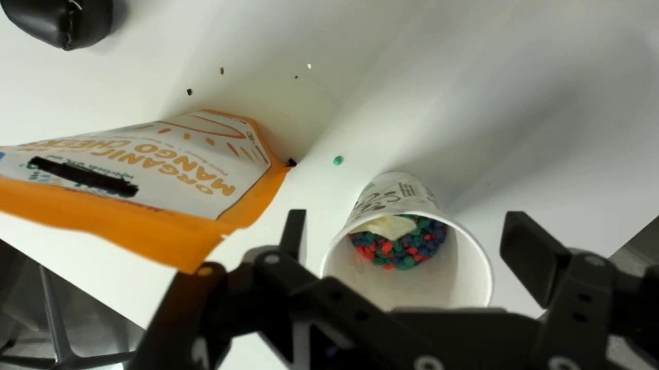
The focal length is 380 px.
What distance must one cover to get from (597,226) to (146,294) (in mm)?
400

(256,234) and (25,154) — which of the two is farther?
(256,234)

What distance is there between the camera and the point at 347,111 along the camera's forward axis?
0.935ft

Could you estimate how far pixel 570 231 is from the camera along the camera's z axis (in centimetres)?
29.7

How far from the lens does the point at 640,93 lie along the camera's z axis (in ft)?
0.852

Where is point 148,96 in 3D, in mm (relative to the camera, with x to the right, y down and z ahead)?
(-145, -72, 299)

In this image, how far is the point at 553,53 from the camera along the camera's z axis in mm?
257

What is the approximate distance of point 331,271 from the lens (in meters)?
0.207

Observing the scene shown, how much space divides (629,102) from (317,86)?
0.717ft

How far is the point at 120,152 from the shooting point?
0.169m

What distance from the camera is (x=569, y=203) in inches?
11.42

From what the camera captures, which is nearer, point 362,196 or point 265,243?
point 362,196

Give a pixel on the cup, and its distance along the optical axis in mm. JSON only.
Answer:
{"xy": [394, 196], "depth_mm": 221}

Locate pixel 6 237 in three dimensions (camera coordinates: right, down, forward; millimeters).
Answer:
(-314, 49, 365)

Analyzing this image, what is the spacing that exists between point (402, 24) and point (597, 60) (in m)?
0.134

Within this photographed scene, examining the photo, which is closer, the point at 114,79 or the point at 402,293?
the point at 402,293

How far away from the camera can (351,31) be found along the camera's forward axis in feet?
0.874

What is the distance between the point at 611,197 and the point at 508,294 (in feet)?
0.363
